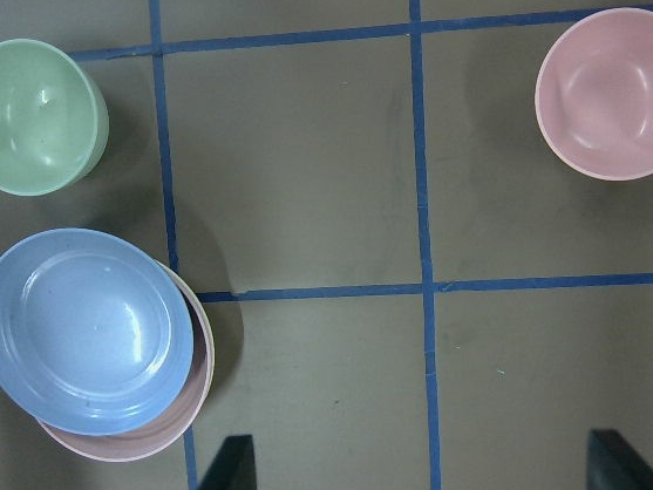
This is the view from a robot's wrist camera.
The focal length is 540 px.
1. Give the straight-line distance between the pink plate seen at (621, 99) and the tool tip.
Approx. 16.6 inches.
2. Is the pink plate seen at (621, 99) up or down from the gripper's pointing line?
Up.
